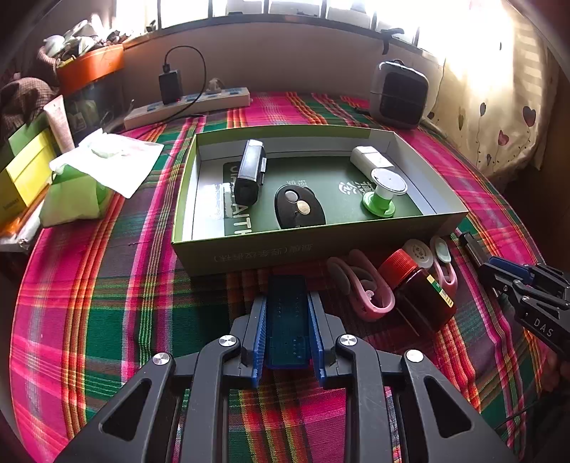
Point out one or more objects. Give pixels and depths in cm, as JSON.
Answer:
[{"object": "open green cardboard box", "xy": [303, 246], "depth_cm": 13.3}, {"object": "flat dark blue rectangular block", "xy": [287, 321], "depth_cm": 11.2}]

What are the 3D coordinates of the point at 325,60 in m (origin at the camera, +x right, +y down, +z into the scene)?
(0.106, -0.464, 0.411)

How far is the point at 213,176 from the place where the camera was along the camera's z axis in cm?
20.2

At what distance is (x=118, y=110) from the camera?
391 millimetres

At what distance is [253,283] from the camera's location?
0.452 ft

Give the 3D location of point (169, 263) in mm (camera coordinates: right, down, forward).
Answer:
(-83, 15, 143)

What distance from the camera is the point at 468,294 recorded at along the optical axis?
13.8 cm

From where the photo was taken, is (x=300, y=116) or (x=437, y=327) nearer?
(x=437, y=327)

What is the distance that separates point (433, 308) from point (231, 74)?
605mm

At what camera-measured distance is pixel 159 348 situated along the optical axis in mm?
105

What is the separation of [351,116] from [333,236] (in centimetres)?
35.0

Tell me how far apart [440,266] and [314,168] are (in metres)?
0.155

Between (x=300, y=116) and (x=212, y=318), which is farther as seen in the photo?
(x=300, y=116)

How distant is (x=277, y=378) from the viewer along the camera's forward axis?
0.103 m

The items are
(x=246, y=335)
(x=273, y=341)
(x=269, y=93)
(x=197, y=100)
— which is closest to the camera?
(x=246, y=335)

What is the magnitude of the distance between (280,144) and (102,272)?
216 mm

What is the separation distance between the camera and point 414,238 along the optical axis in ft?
0.520

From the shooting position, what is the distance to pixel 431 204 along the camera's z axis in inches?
7.89
